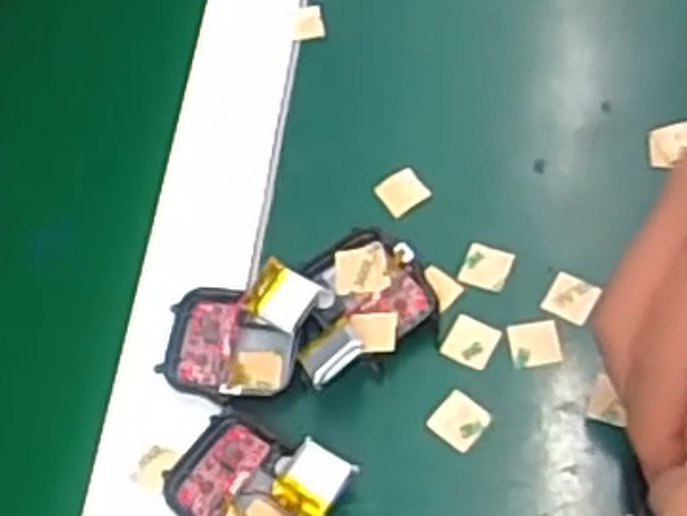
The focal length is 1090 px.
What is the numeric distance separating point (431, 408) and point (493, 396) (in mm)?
20

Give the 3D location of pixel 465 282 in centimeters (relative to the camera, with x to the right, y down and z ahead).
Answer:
(4.1, 0.8, 36.3)

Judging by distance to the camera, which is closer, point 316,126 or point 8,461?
point 8,461

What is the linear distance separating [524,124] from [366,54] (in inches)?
2.80

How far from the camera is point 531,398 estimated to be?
0.341 m

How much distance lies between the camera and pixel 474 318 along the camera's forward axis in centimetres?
35.7

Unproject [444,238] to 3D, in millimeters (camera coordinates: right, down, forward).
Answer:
(35, -7, 374)

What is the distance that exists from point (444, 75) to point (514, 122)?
0.035m

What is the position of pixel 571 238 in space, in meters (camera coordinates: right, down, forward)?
(0.077, -0.006, 0.366)

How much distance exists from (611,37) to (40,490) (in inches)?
10.27

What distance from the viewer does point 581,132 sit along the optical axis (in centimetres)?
38.9

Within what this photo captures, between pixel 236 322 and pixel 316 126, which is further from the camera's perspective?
pixel 316 126

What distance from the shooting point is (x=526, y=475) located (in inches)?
12.96

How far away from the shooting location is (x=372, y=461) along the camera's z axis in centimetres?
33.7

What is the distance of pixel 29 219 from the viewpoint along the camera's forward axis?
0.413 metres

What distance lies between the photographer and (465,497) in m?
0.328

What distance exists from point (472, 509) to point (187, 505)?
0.086 meters

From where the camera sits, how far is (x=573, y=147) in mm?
385

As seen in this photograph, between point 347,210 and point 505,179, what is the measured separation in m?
0.057

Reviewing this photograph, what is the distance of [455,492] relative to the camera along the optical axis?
1.081ft
